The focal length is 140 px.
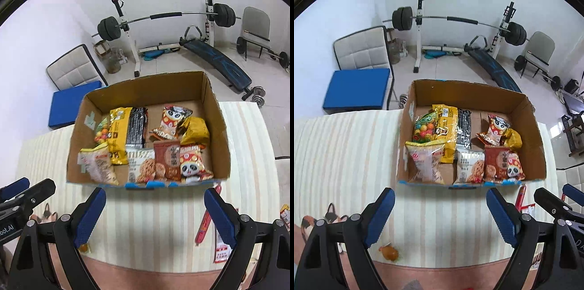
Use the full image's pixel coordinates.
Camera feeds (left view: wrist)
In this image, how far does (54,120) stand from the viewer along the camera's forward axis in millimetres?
767

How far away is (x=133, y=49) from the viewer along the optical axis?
4.316 ft

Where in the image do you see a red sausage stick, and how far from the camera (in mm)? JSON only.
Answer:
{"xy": [204, 225], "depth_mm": 252}

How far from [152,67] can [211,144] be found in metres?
1.457

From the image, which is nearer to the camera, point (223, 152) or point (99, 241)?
point (223, 152)

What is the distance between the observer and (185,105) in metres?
0.350

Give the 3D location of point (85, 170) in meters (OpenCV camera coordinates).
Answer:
(-0.153, 0.064, 0.328)

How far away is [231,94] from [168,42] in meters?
1.012

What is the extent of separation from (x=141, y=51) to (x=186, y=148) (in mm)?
1656

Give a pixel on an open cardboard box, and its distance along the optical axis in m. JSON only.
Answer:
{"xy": [146, 88], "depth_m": 0.328}

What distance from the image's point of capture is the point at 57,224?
0.211 ft

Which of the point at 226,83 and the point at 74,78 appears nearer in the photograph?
the point at 74,78

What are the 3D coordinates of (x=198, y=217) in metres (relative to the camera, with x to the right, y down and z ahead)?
(0.123, 0.168, 0.272)

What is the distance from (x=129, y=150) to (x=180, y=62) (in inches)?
58.84

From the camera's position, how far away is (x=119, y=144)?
32.4 centimetres

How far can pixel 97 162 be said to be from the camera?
0.968ft

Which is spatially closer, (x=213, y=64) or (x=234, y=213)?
(x=234, y=213)

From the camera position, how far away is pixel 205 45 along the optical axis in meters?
1.123

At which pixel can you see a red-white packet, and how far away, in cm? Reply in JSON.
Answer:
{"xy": [221, 252], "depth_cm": 21.6}

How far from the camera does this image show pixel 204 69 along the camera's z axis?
1242mm
